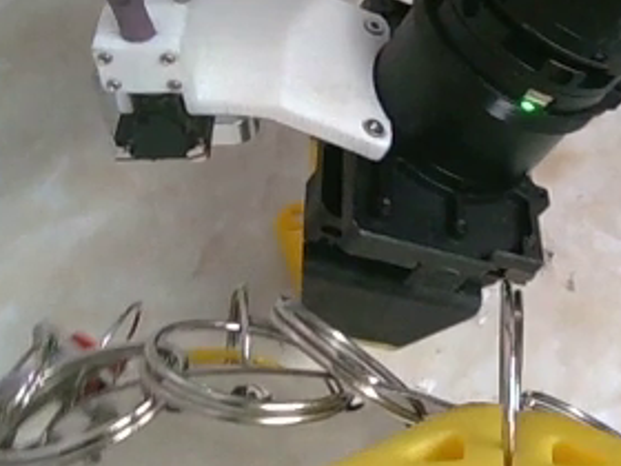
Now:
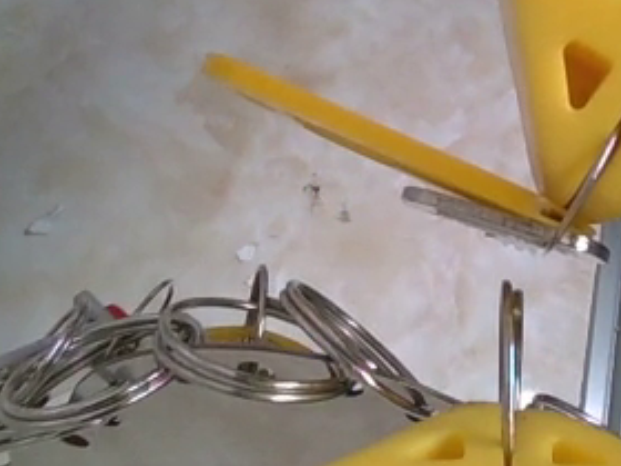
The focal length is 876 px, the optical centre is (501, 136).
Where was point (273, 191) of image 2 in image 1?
hidden
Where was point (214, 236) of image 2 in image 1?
hidden
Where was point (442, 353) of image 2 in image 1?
out of view
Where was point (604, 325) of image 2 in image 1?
out of view
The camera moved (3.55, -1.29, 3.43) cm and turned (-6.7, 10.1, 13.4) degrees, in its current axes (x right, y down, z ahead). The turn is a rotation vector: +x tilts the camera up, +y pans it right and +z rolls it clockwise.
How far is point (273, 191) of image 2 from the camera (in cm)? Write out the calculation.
Match in image 1: hidden, so can't triangulate
Estimated depth ≈ 35.4 cm
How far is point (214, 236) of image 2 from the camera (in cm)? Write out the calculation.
Match in image 1: hidden, so can't triangulate
Estimated depth ≈ 33.4 cm
